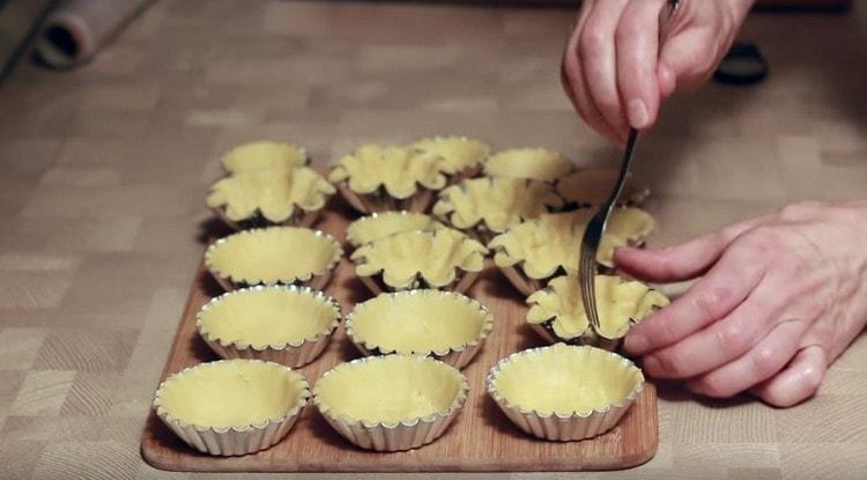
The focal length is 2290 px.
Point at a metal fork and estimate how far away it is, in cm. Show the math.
Location: (597, 235)
Edge pixels: (590, 320), (631, 128)
Apparent span = sqrt((631 - 590)^2 + (320 - 128)^2) = 196 px
Actual span ≈ 10.5 cm
Depth = focal length * actual span / apparent span = 2290 * 10.5 / 196 = 122.7 cm
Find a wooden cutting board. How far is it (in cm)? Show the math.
Location: (446, 451)
Edge pixels: (162, 375), (654, 420)
Apparent span = sqrt((654 - 162)^2 + (420 - 375)^2) = 494 px
Actual span ≈ 25.1 cm
Depth = focal length * actual span / apparent span = 2290 * 25.1 / 494 = 116.4 cm
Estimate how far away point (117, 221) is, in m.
1.400
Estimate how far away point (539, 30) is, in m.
1.659
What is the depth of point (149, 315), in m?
1.296
